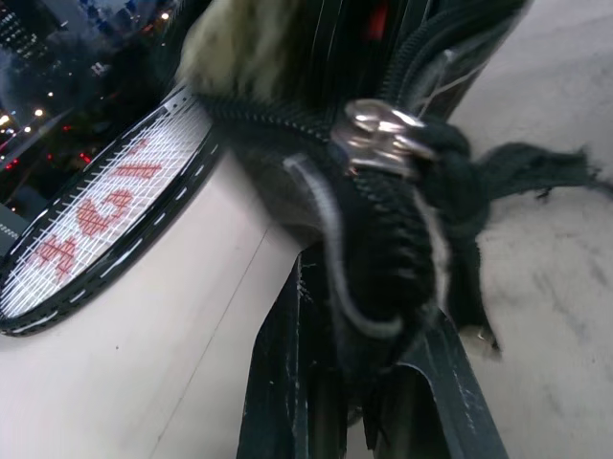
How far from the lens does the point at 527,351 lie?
13.0 cm

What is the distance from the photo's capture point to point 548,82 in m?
0.210

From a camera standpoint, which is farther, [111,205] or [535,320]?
[111,205]

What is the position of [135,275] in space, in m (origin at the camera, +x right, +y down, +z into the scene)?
(-0.133, 0.035, 0.294)

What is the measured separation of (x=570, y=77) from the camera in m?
0.204

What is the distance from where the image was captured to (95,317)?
0.924 ft

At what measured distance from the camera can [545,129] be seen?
0.188 m

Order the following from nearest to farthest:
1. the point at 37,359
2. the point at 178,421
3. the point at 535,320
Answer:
the point at 535,320, the point at 178,421, the point at 37,359

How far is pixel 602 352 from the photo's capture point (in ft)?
0.393

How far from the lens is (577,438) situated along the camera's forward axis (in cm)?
11.0

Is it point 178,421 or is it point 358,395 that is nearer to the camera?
point 358,395

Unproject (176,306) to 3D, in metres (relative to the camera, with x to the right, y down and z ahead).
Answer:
(-0.083, 0.049, 0.243)

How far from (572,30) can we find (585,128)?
0.316 feet

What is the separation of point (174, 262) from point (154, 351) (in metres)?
0.072

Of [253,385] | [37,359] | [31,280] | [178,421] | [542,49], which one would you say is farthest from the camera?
[31,280]

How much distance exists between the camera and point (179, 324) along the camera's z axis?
230 millimetres

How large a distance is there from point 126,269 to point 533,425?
11.45 inches

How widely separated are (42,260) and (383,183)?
0.423 metres

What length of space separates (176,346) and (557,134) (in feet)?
0.760

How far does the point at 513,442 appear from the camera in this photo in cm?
11.7

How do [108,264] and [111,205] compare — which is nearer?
[108,264]

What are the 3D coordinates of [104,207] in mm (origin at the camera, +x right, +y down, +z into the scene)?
(-205, -24, 383)
